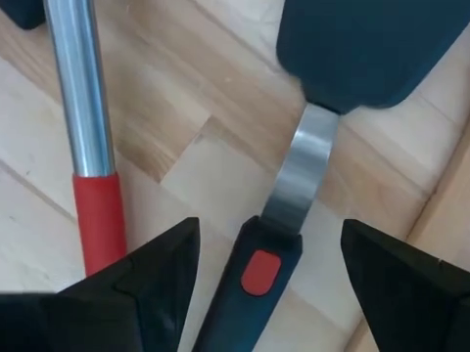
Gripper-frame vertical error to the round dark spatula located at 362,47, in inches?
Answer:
up: 2.4 in
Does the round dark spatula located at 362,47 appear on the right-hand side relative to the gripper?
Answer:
yes
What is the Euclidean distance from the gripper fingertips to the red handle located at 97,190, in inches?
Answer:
~3.2 in
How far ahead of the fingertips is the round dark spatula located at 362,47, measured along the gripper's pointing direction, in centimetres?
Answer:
~4.6 cm
